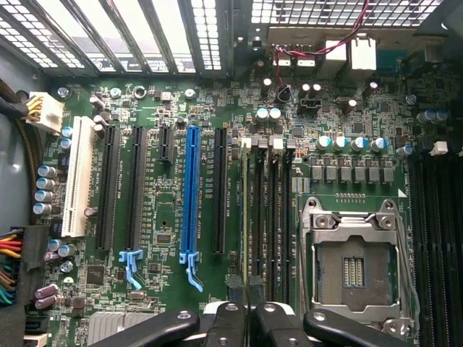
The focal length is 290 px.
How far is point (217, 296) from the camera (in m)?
0.200
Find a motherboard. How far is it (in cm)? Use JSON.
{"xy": [248, 191], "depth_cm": 20.8}
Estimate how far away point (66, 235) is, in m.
0.192
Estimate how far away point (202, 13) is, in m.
0.152
